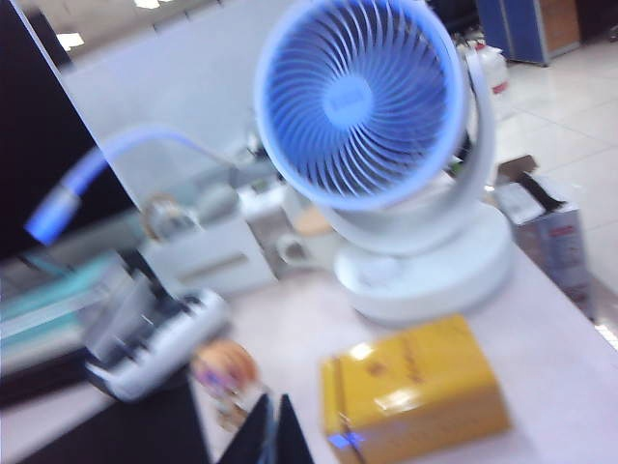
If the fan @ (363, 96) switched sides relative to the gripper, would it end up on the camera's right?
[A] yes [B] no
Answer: B
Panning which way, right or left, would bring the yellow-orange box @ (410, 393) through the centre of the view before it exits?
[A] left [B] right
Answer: B
